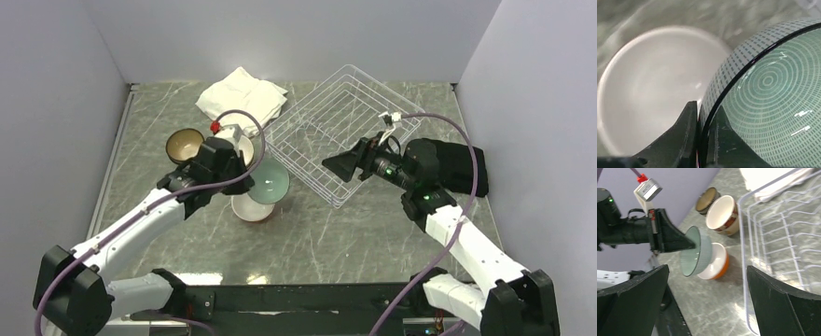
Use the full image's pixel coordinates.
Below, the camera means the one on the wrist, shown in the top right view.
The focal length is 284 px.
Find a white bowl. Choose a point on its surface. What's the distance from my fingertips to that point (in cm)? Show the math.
Where the fingertips would meet: at (708, 110), depth ≈ 14.9 cm
White bowl: at (652, 89), depth ≈ 26.6 cm
Forward = object depth - fingertip depth = 26.6 - 14.9 = 11.7 cm
Right of the fingertips ≈ -5.7 cm
Down from the fingertips ≈ -0.5 cm
Total distance = sqrt(forward^2 + right^2 + down^2) = sqrt(11.7^2 + (-5.7)^2 + (-0.5)^2) = 13.0 cm
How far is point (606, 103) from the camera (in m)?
0.213
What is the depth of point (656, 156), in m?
0.079
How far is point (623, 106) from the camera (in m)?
0.245
